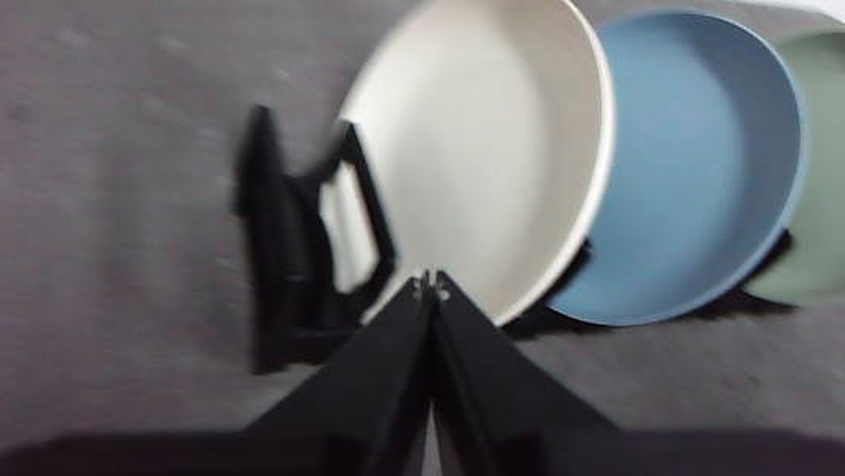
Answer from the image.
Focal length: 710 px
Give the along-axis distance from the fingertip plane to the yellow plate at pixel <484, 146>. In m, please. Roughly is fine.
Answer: ~0.26 m
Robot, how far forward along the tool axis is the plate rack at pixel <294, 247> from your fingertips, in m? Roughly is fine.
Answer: ~0.18 m
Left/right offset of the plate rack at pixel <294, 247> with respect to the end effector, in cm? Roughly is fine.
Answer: 6 cm left
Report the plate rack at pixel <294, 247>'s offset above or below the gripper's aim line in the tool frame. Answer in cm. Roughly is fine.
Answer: 9 cm down
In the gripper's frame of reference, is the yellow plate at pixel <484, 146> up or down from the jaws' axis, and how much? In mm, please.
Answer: 65 mm down
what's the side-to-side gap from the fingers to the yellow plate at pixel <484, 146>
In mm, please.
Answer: 31 mm right
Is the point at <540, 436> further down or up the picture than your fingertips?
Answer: down
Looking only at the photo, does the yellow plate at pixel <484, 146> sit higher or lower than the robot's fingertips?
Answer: higher
